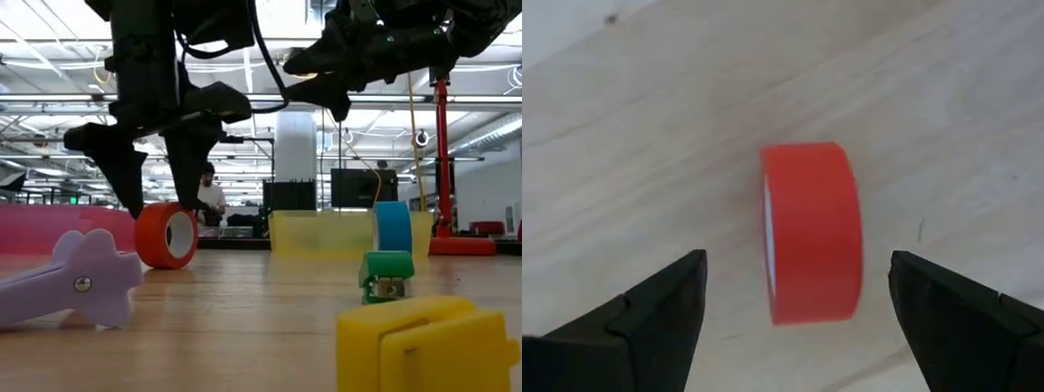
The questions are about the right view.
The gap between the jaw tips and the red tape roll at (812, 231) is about 0.02 metres.
